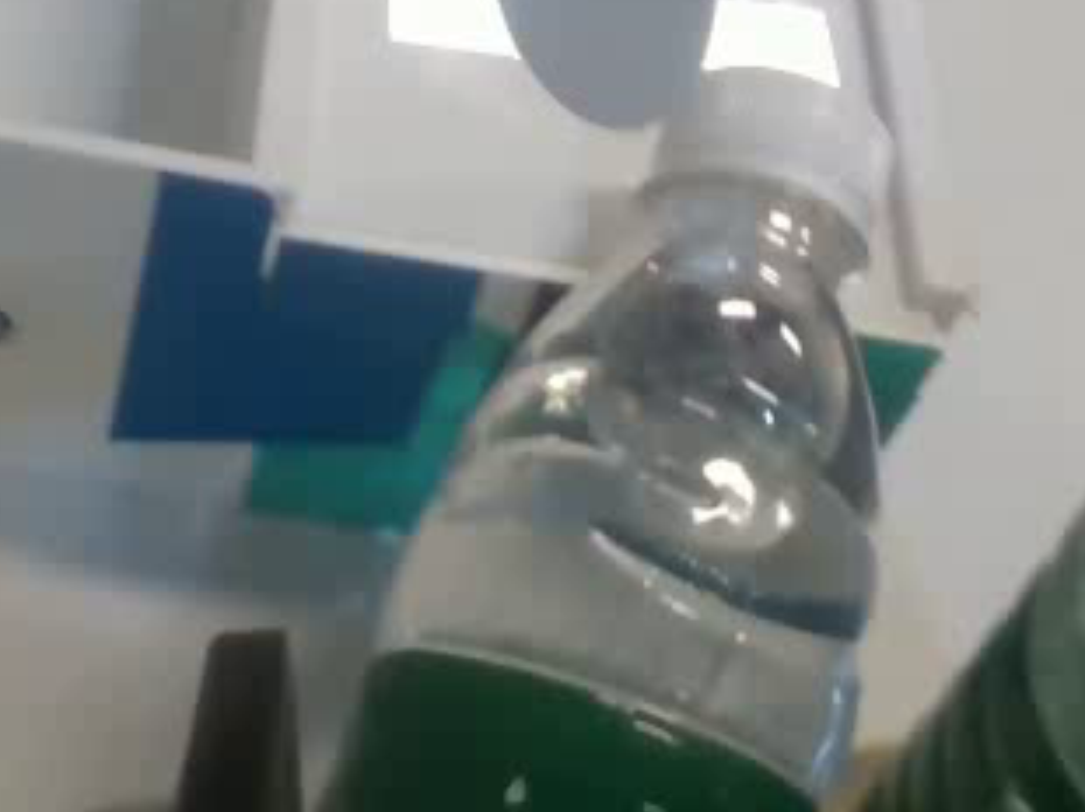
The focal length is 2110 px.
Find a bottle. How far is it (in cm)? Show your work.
Location: (600, 733)
Endpoints: (460, 463), (870, 605)
Size in the image = √((870 - 460)² + (605 - 463)²) = 434 px
Physical size ≈ 5.3 cm
Distance from the camera = focal length × physical size / size in the image = 2110 × 5.3 / 434 = 25.8 cm
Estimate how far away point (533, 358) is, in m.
0.273
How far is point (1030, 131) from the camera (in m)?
0.461
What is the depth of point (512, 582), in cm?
24.6
